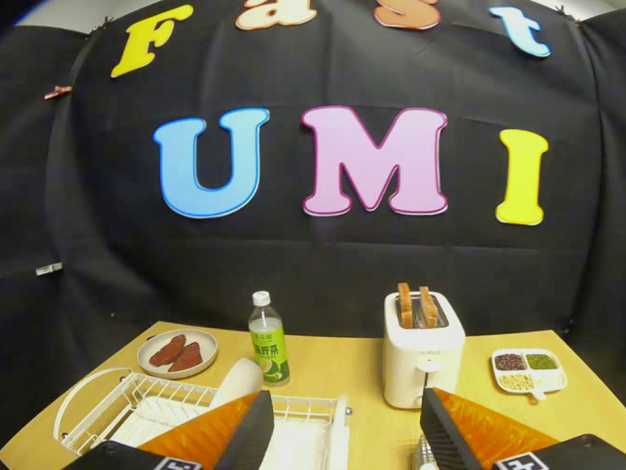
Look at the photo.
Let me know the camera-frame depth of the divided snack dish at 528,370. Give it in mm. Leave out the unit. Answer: 438
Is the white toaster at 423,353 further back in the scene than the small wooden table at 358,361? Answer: No.
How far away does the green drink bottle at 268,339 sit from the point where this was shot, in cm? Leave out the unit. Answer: 49.2
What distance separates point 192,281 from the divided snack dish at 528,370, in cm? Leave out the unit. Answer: 84.9
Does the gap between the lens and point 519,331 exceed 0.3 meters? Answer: Yes.
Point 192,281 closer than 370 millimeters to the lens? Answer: No.
